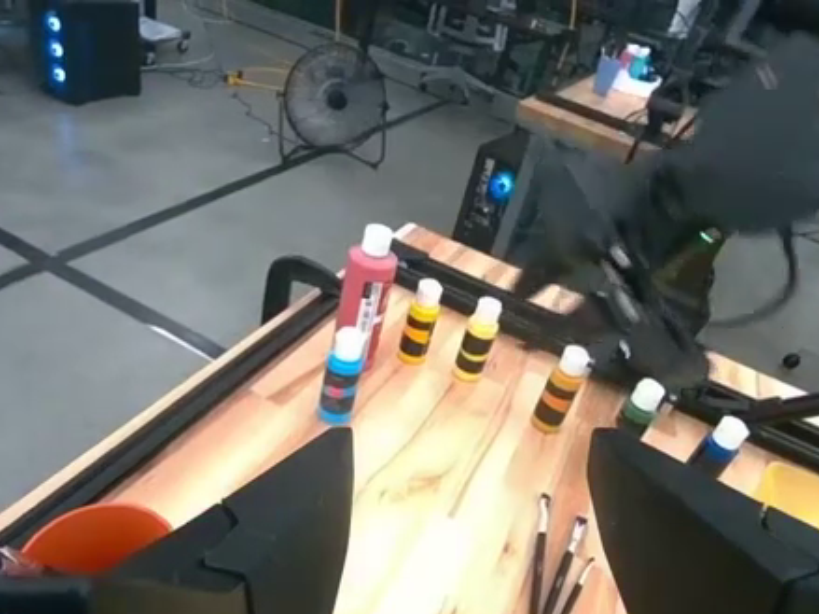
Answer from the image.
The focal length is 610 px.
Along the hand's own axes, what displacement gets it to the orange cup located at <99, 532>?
8.0 inches to the left, then 6.6 inches down, then 7.6 inches forward
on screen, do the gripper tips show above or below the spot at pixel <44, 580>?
above
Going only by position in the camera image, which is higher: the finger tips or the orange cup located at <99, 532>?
the finger tips
